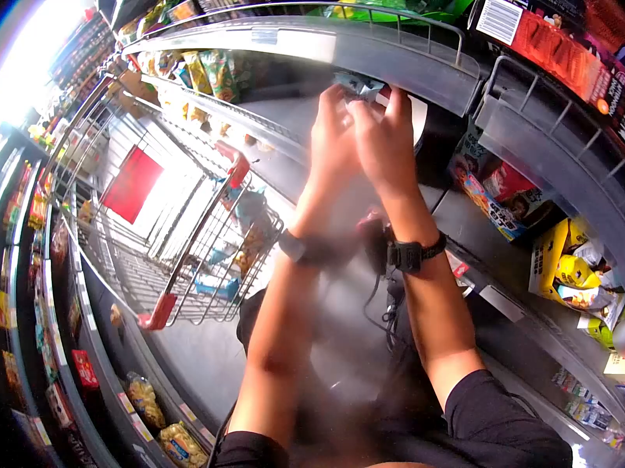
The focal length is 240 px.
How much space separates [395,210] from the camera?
23.9 cm

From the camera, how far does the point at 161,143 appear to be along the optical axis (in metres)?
0.651

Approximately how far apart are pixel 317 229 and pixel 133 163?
2.321 feet

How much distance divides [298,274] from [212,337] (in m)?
0.999

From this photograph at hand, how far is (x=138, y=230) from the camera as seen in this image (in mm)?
673

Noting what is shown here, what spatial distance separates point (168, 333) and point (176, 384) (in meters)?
0.270

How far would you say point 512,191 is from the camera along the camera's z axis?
0.264m

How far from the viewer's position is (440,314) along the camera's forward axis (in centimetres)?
26.0

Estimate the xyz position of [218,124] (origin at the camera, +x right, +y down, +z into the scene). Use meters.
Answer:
(-0.502, -0.572, 1.101)

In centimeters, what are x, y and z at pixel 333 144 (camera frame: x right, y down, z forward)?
(2.2, -10.4, 26.3)

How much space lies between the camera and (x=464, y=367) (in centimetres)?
24.6

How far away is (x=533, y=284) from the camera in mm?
287

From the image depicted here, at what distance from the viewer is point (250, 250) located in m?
0.538

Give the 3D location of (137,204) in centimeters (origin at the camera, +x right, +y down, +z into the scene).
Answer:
(-59.1, -9.8, 64.6)

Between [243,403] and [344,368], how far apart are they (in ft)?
2.456

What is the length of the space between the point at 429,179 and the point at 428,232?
24.3 cm

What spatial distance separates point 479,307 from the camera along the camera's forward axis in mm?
355
